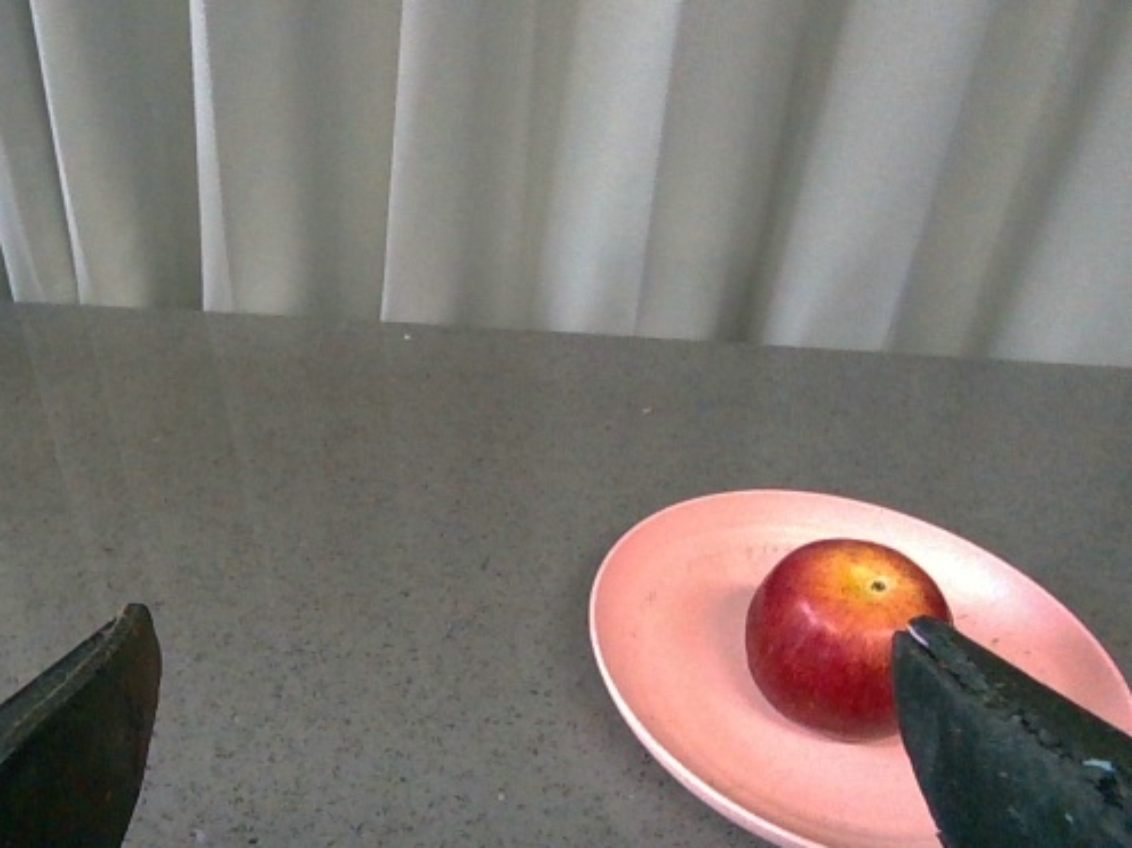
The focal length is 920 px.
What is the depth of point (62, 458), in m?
0.582
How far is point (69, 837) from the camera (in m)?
0.081
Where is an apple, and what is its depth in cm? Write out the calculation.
Pixel: (835, 627)
Opposite edges: (793, 721), (883, 546)
Span in the image = √((883 - 793)² + (721 - 546)²) = 197 px
Actual span ≈ 8.1 cm
Distance = focal length × actual span / span in the image = 920 × 8.1 / 197 = 37.8 cm
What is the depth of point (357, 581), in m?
0.474
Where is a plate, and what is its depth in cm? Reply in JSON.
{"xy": [710, 670], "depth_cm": 41.5}
